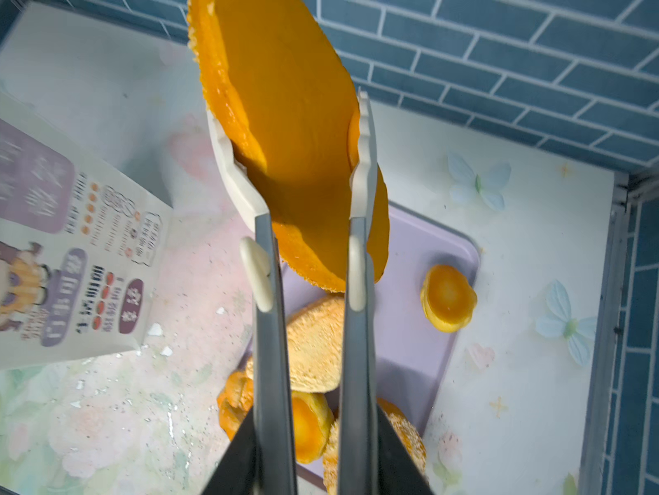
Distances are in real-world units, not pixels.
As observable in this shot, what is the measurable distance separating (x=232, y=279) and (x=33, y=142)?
0.26 m

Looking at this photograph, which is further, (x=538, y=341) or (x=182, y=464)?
(x=538, y=341)

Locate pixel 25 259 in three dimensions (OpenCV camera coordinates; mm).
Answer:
(-267, 9, 226)

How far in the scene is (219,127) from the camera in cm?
10.5

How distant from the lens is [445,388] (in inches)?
16.00

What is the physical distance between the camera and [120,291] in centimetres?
34.8

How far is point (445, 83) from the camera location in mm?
468

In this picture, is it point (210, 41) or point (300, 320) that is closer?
point (210, 41)

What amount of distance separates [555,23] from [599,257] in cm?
32.5

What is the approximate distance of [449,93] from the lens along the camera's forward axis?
48.1cm

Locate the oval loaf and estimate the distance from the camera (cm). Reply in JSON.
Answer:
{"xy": [285, 128], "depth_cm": 10.8}

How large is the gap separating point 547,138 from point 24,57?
969mm

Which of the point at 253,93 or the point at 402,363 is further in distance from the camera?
the point at 402,363

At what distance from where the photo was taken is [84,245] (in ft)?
0.94

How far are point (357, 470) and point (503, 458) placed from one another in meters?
0.46

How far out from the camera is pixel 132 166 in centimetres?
46.4

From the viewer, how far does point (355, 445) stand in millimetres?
65

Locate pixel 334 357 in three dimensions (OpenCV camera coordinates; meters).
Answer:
(0.005, 0.125, 0.336)
